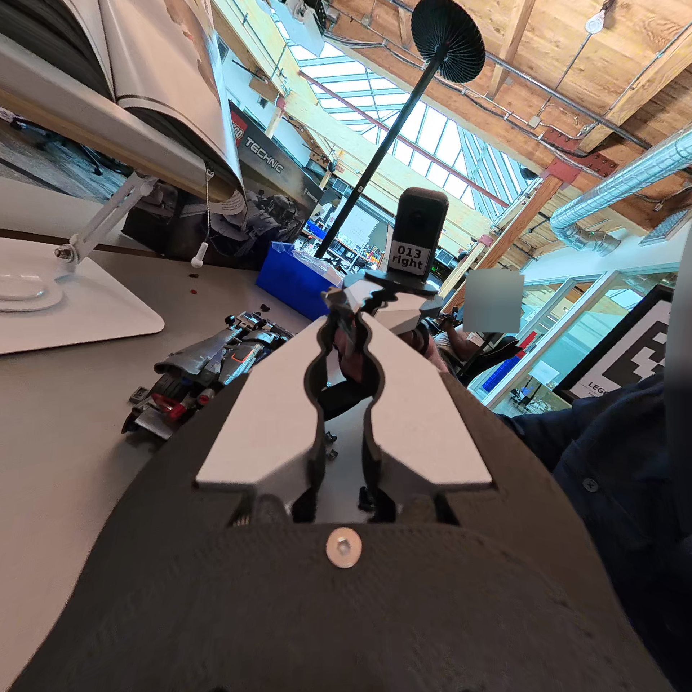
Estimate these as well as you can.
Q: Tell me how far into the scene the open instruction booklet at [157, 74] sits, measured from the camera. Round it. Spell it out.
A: Twenty-two centimetres.
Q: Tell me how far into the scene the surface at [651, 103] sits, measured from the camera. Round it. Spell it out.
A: Two hundred sixty-nine centimetres.
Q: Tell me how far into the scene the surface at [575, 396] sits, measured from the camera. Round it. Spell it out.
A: Sixty-nine centimetres.
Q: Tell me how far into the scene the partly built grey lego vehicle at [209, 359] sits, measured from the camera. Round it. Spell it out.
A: Twenty centimetres.
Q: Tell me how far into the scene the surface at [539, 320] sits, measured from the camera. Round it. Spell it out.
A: Four hundred seventy-six centimetres.
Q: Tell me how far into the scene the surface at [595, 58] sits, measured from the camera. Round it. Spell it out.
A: Two hundred sixty-six centimetres.
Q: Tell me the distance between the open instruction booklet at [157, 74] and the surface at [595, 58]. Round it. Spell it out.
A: Four hundred twenty-three centimetres.
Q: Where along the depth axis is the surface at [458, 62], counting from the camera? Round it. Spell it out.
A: One hundred forty centimetres.
